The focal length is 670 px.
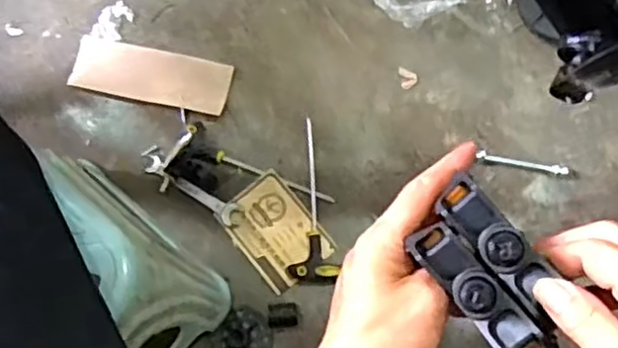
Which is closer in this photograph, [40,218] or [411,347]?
[411,347]

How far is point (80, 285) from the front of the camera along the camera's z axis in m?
0.51

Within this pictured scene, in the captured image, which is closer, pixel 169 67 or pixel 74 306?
pixel 74 306

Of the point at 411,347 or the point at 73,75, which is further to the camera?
the point at 73,75

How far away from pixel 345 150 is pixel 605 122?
0.34 metres

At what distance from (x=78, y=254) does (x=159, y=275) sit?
89mm

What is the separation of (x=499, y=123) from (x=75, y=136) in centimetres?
53.7

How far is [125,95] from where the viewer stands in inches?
33.77

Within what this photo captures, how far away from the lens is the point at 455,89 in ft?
2.82

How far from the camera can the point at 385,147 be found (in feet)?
2.77

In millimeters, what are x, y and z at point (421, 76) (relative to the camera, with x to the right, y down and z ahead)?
(145, -125, 867)

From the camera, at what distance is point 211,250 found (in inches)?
31.31

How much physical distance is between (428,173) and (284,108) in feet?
1.56

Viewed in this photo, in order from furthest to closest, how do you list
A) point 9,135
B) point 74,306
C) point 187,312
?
point 187,312, point 9,135, point 74,306

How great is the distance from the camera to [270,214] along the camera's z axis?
809 millimetres

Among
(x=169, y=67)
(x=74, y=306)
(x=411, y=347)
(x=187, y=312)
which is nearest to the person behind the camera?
(x=411, y=347)

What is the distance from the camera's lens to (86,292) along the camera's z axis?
1.675ft

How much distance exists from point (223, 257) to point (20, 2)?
45.4 centimetres

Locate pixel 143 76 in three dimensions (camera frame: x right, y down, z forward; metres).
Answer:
(-0.214, -0.126, 0.866)

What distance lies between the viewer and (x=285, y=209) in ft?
2.66

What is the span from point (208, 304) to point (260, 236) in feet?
0.39

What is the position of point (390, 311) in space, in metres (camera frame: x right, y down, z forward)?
(0.044, 0.074, 0.356)

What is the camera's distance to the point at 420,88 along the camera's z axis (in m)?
0.86
